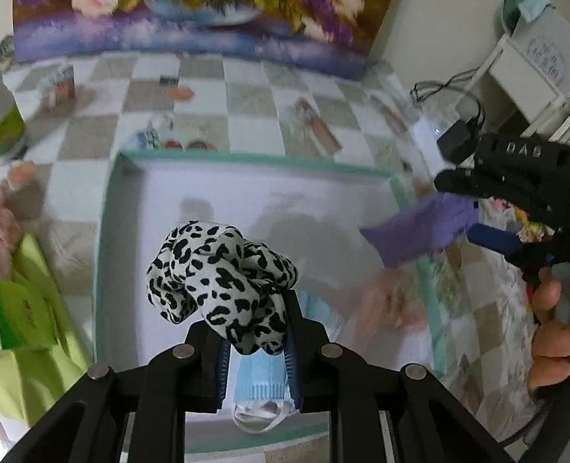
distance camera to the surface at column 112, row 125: 238 millimetres
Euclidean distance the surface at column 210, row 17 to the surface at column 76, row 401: 430 millimetres
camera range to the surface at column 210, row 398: 63 millimetres
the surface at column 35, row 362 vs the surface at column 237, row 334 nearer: the surface at column 237, row 334
